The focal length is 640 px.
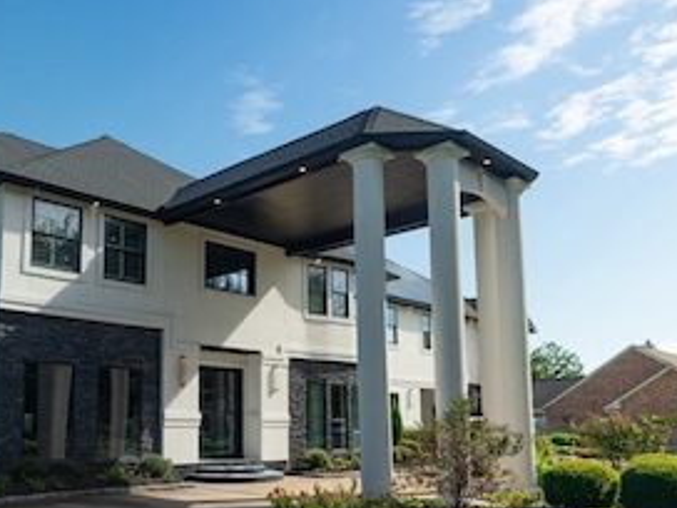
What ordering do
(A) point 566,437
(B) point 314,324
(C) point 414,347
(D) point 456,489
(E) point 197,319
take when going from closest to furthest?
(D) point 456,489, (E) point 197,319, (B) point 314,324, (C) point 414,347, (A) point 566,437

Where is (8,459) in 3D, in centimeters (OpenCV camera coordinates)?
(-681, 422, 1183)

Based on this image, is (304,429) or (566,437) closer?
(304,429)

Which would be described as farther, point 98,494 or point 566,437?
point 566,437

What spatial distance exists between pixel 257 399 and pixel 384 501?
8594 mm

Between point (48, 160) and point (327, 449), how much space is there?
11714 millimetres

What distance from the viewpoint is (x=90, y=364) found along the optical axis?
45.5ft

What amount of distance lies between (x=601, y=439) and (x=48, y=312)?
40.5ft

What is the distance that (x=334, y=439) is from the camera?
65.7 feet

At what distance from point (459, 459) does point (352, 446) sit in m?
10.7

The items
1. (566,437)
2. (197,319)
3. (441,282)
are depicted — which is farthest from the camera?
(566,437)

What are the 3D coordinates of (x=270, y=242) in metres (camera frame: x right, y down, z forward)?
(-2.14, -0.26, 19.33)

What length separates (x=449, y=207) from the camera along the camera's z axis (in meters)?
12.1

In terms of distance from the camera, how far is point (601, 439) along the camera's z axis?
48.7 feet

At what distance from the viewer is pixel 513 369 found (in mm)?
13344

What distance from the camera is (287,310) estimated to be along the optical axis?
19619mm

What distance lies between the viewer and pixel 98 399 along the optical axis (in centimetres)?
1381

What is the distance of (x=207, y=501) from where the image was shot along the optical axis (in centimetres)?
1148

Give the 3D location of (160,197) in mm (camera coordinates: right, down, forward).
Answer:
(-4724, -1441, 16652)

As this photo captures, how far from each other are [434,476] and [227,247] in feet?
32.7

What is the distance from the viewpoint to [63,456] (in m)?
12.9

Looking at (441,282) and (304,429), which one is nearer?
(441,282)

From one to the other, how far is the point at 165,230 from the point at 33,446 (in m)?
6.45
